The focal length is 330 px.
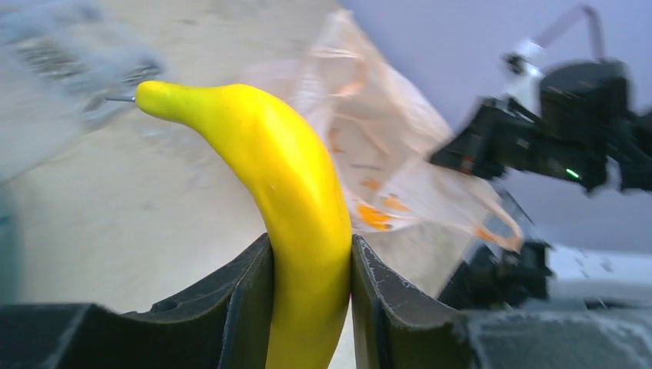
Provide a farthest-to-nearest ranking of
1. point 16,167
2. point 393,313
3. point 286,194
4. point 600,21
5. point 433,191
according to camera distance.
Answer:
point 600,21
point 433,191
point 16,167
point 286,194
point 393,313

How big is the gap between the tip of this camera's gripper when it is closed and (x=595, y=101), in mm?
296

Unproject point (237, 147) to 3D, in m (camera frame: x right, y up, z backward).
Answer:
(-0.038, 0.016, -0.133)

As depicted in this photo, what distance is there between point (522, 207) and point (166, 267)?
77.0 cm

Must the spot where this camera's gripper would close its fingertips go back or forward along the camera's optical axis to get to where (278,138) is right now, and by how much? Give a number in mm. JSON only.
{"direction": "back", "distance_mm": 21}

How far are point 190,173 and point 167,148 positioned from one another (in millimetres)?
46

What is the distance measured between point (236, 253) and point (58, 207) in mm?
204

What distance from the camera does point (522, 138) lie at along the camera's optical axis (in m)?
0.370

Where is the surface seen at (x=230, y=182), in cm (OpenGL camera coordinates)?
(-14.5, 0.7, -47.5)

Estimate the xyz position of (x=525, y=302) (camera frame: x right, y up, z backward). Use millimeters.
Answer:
(294, -174, -495)

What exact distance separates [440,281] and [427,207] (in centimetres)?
18.4

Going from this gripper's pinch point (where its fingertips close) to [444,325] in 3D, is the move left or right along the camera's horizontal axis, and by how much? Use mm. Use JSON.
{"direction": "right", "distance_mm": 22}

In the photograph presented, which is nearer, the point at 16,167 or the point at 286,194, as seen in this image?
the point at 286,194

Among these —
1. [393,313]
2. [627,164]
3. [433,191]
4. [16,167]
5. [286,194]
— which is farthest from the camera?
[433,191]

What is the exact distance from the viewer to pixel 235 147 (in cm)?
13.3

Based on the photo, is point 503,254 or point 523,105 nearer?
point 523,105

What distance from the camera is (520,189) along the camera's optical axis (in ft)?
2.543

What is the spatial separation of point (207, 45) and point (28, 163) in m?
0.318

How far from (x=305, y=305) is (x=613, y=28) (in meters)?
0.706

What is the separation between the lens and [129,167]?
0.418 meters

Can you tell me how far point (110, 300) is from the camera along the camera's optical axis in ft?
1.148

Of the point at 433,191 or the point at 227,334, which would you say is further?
the point at 433,191

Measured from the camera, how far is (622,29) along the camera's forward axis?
21.18 inches

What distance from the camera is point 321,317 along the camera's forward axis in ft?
0.436

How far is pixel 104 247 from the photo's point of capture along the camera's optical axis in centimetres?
36.9

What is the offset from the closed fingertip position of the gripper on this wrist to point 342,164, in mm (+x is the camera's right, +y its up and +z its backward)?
(26, 62, -388)

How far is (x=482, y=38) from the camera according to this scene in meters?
0.670
